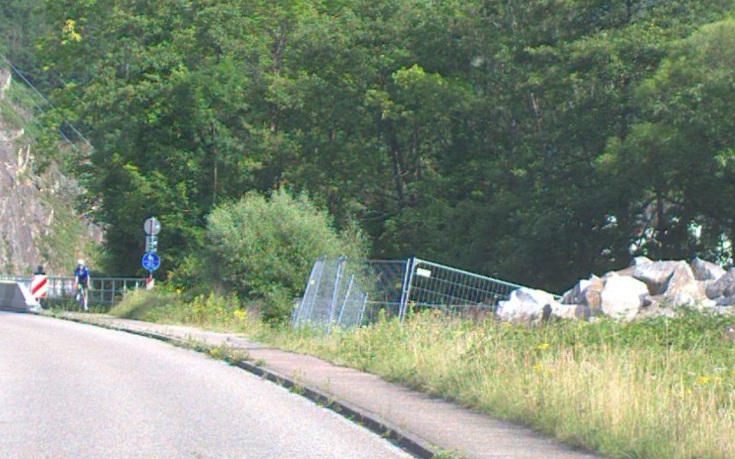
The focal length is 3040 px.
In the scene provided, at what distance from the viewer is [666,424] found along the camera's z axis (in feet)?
77.5

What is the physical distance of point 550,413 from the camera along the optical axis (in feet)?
99.1

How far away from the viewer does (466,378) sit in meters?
36.6

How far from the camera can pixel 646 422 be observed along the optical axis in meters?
25.5

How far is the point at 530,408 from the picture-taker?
3152 cm

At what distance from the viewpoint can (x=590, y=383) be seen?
96.2ft

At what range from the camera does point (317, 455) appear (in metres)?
26.5
